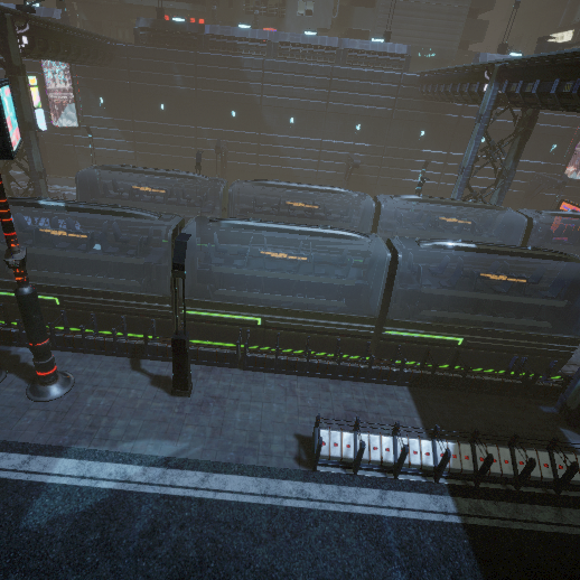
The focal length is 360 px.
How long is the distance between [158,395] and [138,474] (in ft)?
9.44

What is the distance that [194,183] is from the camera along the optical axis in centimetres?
3572

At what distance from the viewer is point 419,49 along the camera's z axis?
39.6 metres

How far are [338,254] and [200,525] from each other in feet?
48.7

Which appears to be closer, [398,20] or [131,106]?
[131,106]

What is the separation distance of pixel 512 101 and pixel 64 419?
24909 mm

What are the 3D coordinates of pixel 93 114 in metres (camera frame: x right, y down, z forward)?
(-18.77, -16.71, 32.66)

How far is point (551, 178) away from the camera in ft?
109

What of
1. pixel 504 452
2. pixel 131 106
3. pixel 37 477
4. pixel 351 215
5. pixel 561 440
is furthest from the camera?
pixel 131 106

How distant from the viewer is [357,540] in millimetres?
9286

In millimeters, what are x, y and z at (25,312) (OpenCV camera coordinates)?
(-7934, 675, 10294)

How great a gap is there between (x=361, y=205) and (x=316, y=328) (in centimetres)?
2534

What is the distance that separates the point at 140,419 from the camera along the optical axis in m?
11.4

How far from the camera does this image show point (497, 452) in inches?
450

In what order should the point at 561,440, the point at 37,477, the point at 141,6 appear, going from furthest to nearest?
the point at 141,6
the point at 561,440
the point at 37,477

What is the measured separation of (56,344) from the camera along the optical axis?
1348cm

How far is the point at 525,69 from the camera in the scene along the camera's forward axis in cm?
1735

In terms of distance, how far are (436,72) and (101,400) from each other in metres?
31.3

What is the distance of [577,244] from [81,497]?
89.2ft

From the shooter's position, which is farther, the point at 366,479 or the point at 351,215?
the point at 351,215

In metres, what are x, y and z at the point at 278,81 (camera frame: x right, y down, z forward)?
(-1.13, -18.53, 31.22)

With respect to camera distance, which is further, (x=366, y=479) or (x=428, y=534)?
(x=366, y=479)

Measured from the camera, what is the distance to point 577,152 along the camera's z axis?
114 ft
